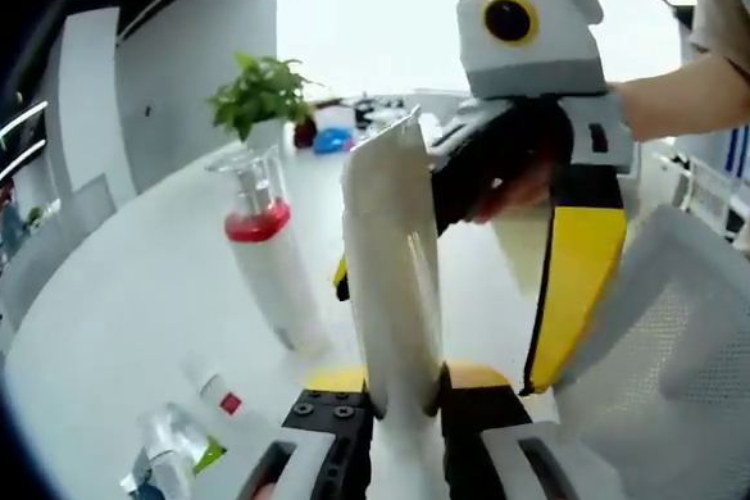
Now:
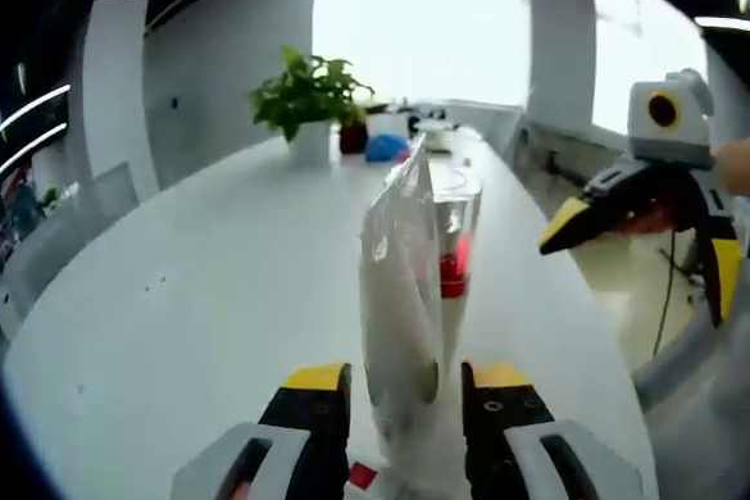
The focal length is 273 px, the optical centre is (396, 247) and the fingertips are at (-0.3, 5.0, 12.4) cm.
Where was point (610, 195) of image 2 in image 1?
[455, 160]
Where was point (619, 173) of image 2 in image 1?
[463, 127]
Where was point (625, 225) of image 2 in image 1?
[490, 198]
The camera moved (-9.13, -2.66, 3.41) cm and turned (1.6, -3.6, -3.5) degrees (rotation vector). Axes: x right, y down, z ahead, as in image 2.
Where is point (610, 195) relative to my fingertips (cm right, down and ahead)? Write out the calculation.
Same point in image 1: (455, 160)
Lens distortion: too large to triangulate
Estimated depth ≈ 14.7 cm
Right of the camera ≈ 15.2 cm
Down from the camera ≈ -3.7 cm
From the fingertips = (right, down, depth) − fingertips = (15.2, -3.7, 14.7) − (-0.3, 5.0, 12.4) = (15.5, -8.7, 2.3) cm
Between the fingers? no
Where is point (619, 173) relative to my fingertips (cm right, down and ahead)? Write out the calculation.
Same point in image 1: (463, 127)
Lens distortion: too large to triangulate
Estimated depth ≈ 15.3 cm
Right of the camera ≈ 17.3 cm
Down from the camera ≈ -5.8 cm
From the fingertips = (right, down, depth) − fingertips = (17.3, -5.8, 15.3) − (-0.3, 5.0, 12.4) = (17.6, -10.8, 2.9) cm
Between the fingers? no
